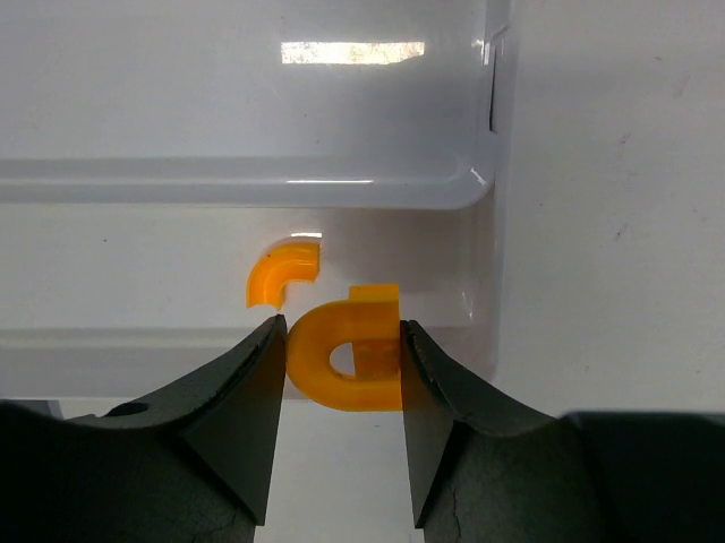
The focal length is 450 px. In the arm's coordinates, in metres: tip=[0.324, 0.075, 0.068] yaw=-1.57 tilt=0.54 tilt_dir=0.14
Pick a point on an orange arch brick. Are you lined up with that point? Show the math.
Orange arch brick: pixel (368, 322)
Where the gripper would land: (343, 326)
Gap right in the picture ≈ 0.010 m
Gap up in the picture ≈ 0.007 m
Picture right, in the arm's axes = (cos(yaw), sin(yaw)) = (cos(-1.57), sin(-1.57)) = (0.001, -1.000)
Picture up, in the arm's axes = (-sin(yaw), cos(yaw)) = (1.000, 0.001)
Move = gap right × picture right + gap up × picture up = 0.010 × (0.001, -1.000) + 0.007 × (1.000, 0.001) = (0.007, -0.010) m
Goal = tip + move = (0.324, 0.075) + (0.007, -0.010) = (0.331, 0.065) m
Length of the move = √(0.007² + (-0.010)²) = 0.012 m
Lined up (within 0.02 m)? 0.012 < 0.02, so yes
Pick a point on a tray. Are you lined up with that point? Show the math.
Tray: pixel (227, 181)
Where the gripper would land: (343, 326)
Gap right in the picture ≈ -0.058 m
Gap up in the picture ≈ 0.039 m
Picture right, in the arm's axes = (cos(yaw), sin(yaw)) = (cos(-1.57), sin(-1.57)) = (0.001, -1.000)
Picture up, in the arm's axes = (-sin(yaw), cos(yaw)) = (1.000, 0.001)
Move = gap right × picture right + gap up × picture up = -0.058 × (0.001, -1.000) + 0.039 × (1.000, 0.001) = (0.039, 0.058) m
Goal = tip + move = (0.324, 0.075) + (0.039, 0.058) = (0.363, 0.133) m
Length of the move = √(0.039² + 0.058²) = 0.070 m
Lined up (within 0.02 m)? 0.070 ≥ 0.02, so no
